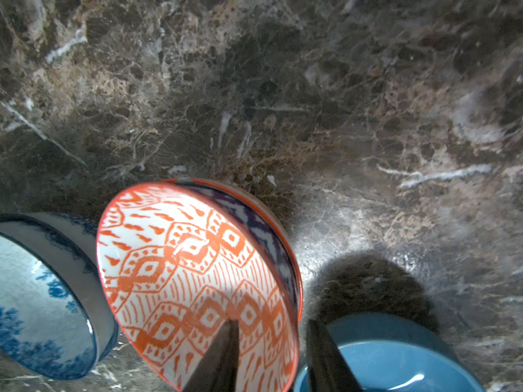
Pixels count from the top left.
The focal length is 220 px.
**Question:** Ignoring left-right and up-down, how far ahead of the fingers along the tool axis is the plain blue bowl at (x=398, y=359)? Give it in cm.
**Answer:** About 4.3 centimeters along the axis.

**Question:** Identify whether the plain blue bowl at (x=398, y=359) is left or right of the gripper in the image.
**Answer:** Right, no doubt.

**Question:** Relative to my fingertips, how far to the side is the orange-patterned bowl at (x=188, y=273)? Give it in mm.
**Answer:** 49 millimeters left, more or less.

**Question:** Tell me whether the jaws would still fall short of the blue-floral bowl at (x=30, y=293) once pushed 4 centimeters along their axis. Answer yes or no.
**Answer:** yes

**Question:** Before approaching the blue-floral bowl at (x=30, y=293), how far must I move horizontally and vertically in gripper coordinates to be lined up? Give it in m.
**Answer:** Shift 0.200 meters left and 0.058 meters down.

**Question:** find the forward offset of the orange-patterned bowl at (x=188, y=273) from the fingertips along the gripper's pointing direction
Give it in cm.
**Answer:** Approximately 3.8 centimeters.

